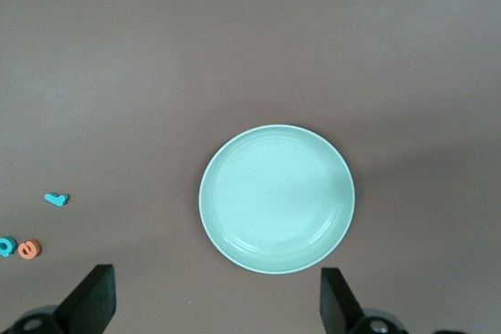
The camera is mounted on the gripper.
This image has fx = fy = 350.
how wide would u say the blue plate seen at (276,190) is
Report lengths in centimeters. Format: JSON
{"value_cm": 19.8}
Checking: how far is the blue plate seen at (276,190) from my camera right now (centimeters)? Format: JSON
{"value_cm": 46.2}
